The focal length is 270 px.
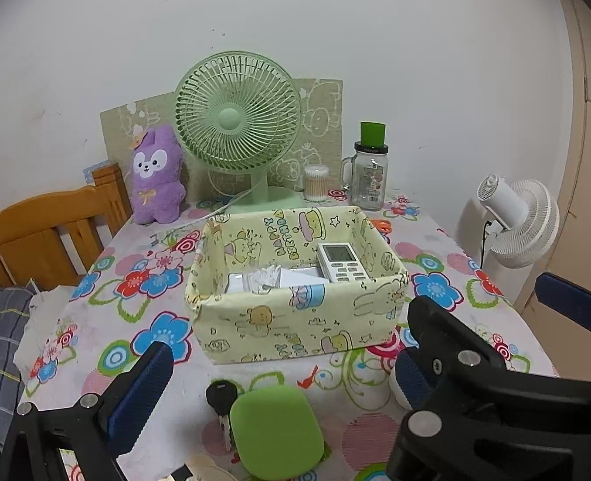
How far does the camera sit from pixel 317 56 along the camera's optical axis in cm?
52.0

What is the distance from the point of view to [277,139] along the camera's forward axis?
1.355 ft

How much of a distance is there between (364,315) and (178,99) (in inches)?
16.61

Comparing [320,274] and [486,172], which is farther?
[486,172]

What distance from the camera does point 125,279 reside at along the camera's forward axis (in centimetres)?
38.3

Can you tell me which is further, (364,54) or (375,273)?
(364,54)

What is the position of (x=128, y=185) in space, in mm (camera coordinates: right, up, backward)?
(-432, 154, -596)

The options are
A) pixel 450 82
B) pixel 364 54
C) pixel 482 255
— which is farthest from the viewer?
pixel 482 255

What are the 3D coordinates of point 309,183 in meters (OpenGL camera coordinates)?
(0.032, 0.130, -0.601)

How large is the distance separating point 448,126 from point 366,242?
59.0 cm

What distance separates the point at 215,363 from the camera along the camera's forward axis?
25.1 cm

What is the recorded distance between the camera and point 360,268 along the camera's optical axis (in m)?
0.31

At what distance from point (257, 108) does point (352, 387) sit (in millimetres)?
386

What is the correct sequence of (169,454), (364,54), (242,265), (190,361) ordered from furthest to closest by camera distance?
1. (364,54)
2. (242,265)
3. (190,361)
4. (169,454)

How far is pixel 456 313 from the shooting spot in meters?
0.30

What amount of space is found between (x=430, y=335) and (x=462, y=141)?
81.1 cm

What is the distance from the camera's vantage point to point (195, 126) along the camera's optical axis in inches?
15.26

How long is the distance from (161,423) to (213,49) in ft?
2.22

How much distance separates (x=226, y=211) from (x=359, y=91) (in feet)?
1.41

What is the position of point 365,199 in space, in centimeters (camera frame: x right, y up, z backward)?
(14.8, 8.8, -55.3)

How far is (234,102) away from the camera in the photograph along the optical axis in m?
0.36

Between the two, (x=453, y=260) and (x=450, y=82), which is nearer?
(x=453, y=260)

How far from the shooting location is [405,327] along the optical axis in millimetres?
289
